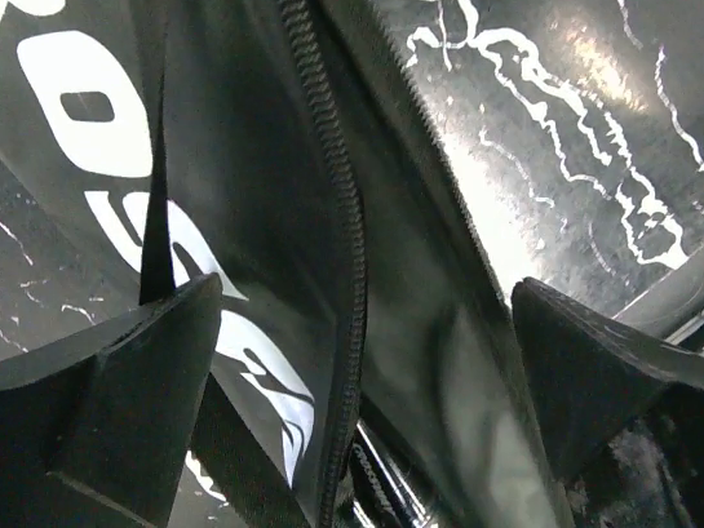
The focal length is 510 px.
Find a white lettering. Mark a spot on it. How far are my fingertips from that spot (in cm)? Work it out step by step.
Where the fingertips would meet: pixel (364, 288), depth ≈ 14.9 cm
White lettering: pixel (66, 62), depth ≈ 19.2 cm
Forward = object depth − fingertip depth = 19.2 − 14.9 = 4.3 cm
Right of the fingertips ≈ -11.6 cm
Down from the fingertips ≈ -8.1 cm
Distance = √(forward² + right² + down²) = √(4.3² + (-11.6)² + (-8.1)²) = 14.8 cm
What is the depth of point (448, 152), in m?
0.220
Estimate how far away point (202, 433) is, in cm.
23.0
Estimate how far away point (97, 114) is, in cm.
19.8
